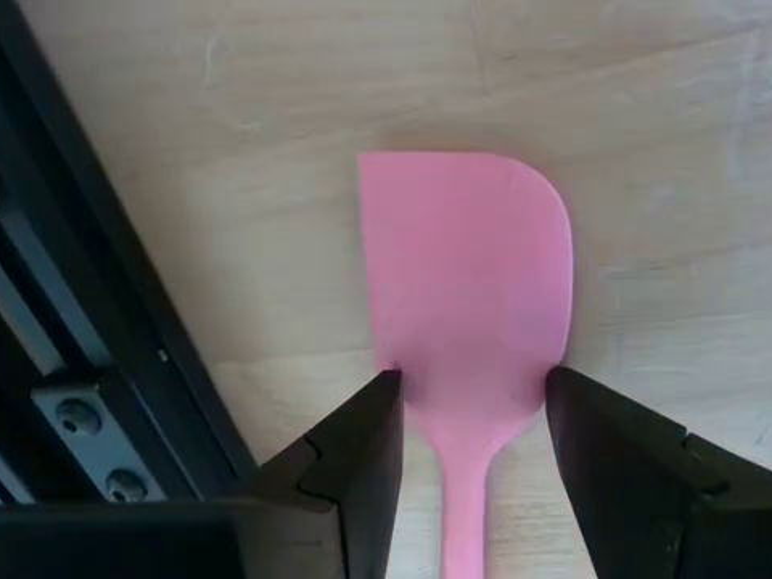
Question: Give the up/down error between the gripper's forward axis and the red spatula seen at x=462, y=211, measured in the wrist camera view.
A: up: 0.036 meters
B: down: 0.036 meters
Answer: A

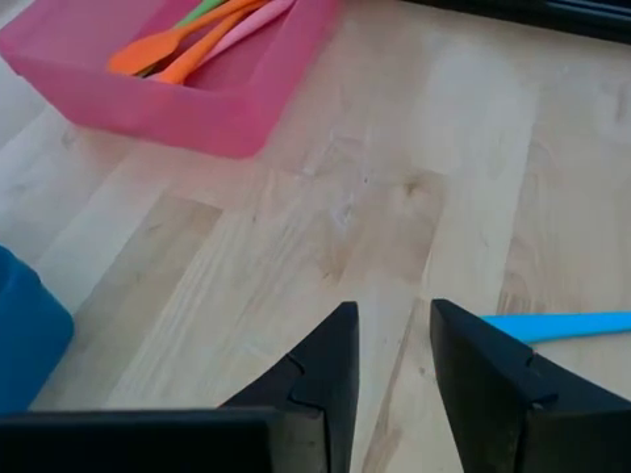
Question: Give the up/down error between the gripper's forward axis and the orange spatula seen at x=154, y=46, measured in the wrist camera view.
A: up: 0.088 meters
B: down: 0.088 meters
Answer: A

